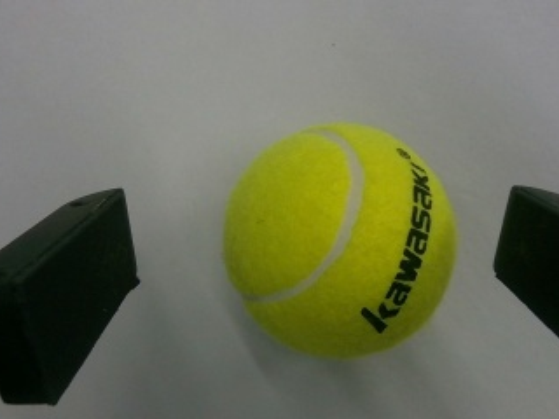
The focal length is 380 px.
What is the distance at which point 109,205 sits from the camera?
0.269 feet

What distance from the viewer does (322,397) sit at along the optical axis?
5.36 inches

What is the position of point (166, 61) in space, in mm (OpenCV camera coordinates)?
(-46, -61, 157)

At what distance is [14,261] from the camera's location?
62 mm

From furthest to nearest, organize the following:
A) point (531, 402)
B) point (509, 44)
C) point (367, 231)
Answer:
point (509, 44) → point (531, 402) → point (367, 231)

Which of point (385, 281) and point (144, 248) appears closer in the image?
point (385, 281)

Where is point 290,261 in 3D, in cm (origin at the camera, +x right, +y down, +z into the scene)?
(0.3, 1.2, 8.6)

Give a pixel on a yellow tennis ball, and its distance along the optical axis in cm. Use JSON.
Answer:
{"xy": [338, 238], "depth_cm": 8.3}

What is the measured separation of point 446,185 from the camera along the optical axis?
0.487 feet

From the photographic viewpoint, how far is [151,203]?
0.483ft

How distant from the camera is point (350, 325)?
87 mm

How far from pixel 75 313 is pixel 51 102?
0.384 feet

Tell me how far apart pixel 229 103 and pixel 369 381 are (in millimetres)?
119

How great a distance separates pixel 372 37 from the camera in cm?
15.9

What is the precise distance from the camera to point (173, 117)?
153mm

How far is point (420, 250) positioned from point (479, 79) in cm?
10.8
